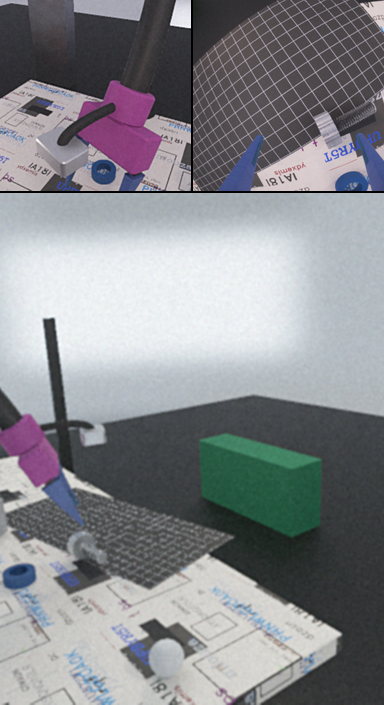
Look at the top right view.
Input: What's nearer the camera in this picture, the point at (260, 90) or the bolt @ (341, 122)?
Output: the bolt @ (341, 122)
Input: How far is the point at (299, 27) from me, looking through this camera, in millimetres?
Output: about 207 millimetres
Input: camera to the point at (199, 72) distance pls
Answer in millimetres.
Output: about 232 millimetres
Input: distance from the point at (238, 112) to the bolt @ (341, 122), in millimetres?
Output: about 158 millimetres
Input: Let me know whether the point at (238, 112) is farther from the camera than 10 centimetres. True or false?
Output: true
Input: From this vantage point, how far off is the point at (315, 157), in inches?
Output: about 7.9 inches
